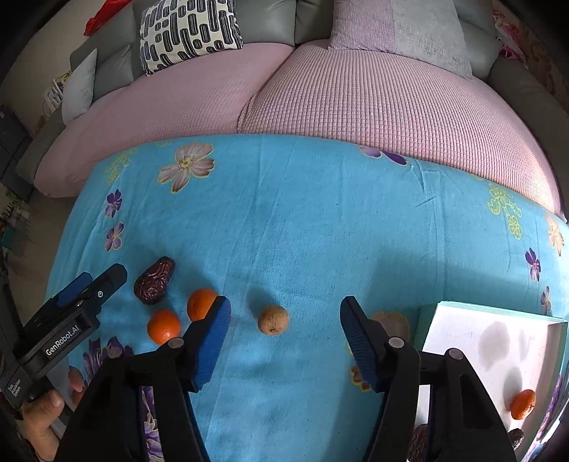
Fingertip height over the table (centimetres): 5.4
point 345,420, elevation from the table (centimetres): 0.0
